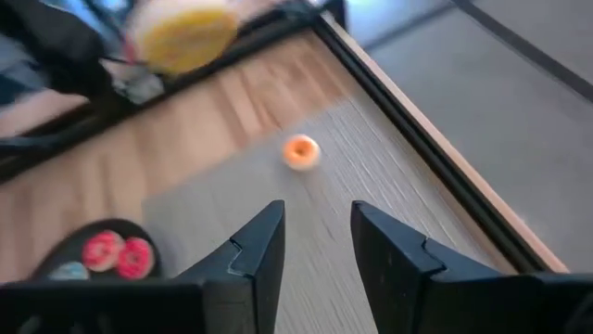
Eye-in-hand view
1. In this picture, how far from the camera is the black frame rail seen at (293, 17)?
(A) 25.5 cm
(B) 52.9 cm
(B)
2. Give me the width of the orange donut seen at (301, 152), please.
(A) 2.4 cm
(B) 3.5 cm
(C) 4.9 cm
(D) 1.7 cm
(C)
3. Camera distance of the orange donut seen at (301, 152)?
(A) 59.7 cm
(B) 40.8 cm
(B)
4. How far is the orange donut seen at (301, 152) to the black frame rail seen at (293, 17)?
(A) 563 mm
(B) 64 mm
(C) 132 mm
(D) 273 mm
(D)
